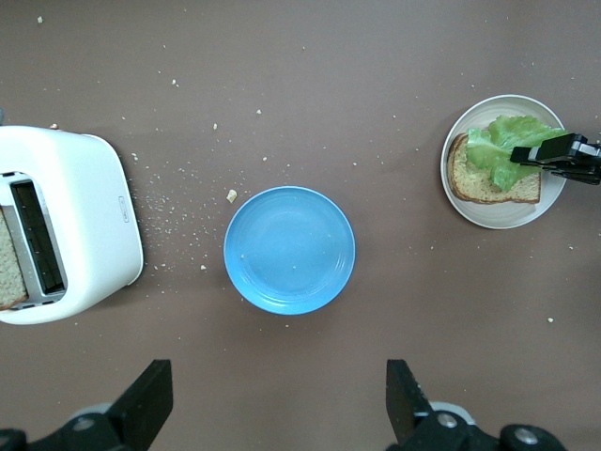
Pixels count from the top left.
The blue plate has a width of 198 mm.
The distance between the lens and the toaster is 398 mm.
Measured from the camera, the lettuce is 525 mm away.
